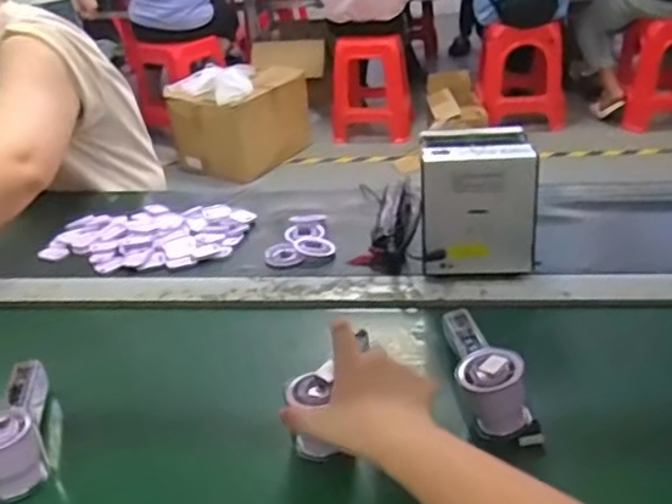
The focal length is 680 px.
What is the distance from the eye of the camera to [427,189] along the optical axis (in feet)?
2.434

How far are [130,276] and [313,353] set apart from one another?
0.923 ft

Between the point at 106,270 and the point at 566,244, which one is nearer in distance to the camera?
the point at 106,270

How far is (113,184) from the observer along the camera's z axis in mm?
1206

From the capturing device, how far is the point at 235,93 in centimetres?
275.6

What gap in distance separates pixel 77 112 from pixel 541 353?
78.9 centimetres

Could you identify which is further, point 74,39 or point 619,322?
point 74,39

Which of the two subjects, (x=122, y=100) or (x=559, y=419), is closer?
(x=559, y=419)

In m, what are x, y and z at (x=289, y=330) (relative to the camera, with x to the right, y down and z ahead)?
(-0.052, 0.087, 0.754)

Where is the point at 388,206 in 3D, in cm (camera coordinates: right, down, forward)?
(7.4, -6.4, 94.4)

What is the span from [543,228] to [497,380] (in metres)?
0.667

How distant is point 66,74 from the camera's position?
1020 millimetres

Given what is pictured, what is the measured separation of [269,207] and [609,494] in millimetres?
632

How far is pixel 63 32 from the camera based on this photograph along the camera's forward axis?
3.549ft

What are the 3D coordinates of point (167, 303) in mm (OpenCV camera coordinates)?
(-203, 62, 814)

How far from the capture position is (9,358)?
0.771m

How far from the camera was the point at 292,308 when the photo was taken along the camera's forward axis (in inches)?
29.88

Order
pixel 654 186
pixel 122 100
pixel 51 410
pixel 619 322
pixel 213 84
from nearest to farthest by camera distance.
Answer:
pixel 51 410, pixel 619 322, pixel 654 186, pixel 122 100, pixel 213 84

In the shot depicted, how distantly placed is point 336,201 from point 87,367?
478mm

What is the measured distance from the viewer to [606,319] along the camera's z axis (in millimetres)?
807

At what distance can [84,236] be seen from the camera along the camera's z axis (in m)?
0.970

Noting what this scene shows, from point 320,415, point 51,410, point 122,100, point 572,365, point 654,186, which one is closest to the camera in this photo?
point 320,415

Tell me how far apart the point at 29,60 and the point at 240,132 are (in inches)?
69.40
